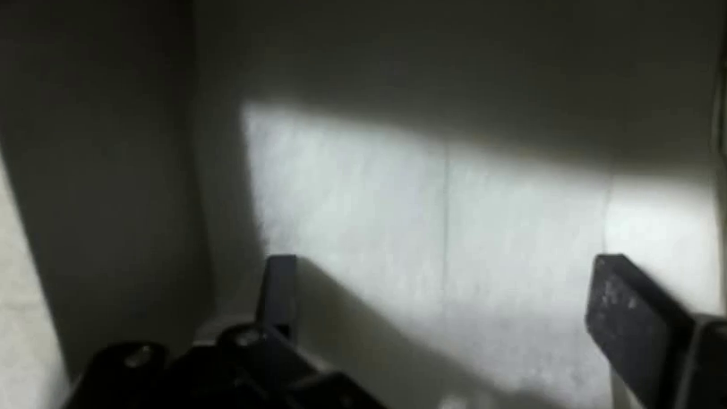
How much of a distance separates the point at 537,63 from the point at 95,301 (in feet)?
0.368

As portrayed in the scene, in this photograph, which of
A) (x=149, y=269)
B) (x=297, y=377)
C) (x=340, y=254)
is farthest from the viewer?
(x=340, y=254)

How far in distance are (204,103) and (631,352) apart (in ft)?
0.370

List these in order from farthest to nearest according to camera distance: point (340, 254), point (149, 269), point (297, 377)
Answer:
point (340, 254) > point (149, 269) > point (297, 377)

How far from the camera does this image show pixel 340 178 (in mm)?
165

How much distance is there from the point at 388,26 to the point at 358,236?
54 millimetres

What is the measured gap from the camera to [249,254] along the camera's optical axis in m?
0.173

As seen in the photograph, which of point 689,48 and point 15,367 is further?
point 689,48

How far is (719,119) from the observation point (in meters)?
0.168

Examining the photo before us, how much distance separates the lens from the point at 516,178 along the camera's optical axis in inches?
6.54

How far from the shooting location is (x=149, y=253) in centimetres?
14.6

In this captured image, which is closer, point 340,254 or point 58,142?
point 58,142

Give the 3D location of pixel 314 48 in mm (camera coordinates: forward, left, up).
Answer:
(154, 12, 37)

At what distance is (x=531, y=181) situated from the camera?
16.7 cm

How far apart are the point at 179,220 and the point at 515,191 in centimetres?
8.3

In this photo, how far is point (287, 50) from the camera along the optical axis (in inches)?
6.07

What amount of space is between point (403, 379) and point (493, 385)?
25 millimetres

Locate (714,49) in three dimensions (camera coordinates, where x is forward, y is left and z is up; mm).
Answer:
(164, -85, 38)

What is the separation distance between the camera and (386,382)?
0.185m

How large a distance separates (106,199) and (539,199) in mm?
103

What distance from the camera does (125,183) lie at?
13.7 cm

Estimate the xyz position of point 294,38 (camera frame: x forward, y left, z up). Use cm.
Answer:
(15.4, 1.6, 3.9)
